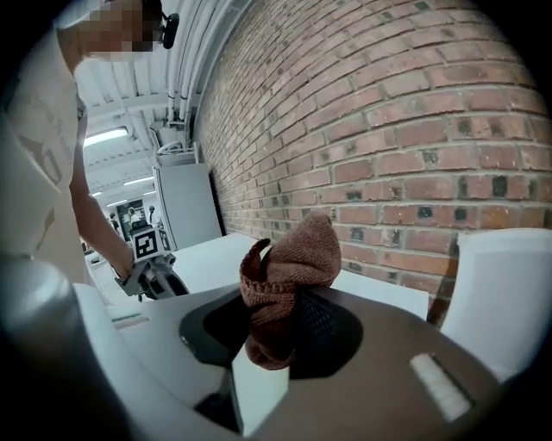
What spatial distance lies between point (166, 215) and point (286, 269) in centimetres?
140.7

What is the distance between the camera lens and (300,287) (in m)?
0.083

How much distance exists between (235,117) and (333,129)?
2.314 feet

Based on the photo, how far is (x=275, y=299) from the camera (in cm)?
7.7

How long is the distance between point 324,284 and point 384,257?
323 millimetres

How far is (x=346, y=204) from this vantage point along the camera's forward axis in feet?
1.125

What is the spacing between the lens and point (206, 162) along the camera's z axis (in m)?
1.535

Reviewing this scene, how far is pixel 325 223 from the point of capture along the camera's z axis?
0.301ft

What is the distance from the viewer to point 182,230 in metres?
1.134

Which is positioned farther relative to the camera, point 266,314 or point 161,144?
point 161,144

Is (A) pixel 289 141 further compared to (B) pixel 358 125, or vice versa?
(A) pixel 289 141

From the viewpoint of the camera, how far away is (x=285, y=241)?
3.58 inches

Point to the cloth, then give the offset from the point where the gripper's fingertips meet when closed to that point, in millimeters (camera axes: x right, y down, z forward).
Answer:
(290, 258), offset (18, -24, -19)

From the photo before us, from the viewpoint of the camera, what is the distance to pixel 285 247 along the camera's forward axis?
8.9cm

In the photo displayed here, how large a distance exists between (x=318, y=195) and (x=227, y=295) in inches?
15.71

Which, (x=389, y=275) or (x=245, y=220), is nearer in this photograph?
(x=389, y=275)

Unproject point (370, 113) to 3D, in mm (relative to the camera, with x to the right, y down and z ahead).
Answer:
(231, -251, 219)

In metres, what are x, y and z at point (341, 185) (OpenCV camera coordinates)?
(0.190, -0.092, 0.341)
